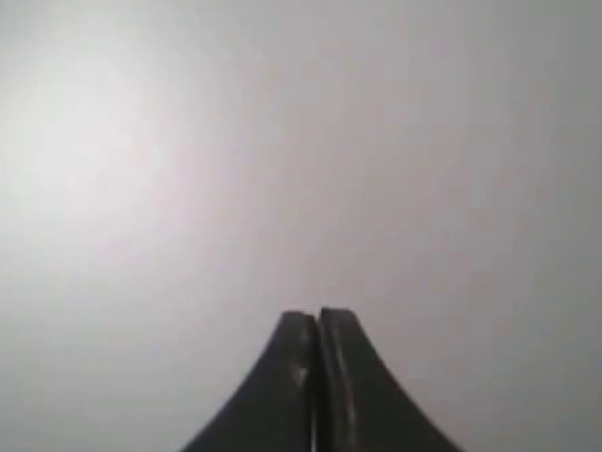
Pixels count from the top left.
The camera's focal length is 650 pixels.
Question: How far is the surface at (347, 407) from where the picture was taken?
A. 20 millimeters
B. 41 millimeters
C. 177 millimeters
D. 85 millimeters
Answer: D

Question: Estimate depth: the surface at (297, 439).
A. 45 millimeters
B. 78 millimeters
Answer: B

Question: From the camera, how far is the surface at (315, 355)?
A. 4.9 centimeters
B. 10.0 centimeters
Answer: B

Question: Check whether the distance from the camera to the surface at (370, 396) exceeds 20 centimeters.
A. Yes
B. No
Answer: B

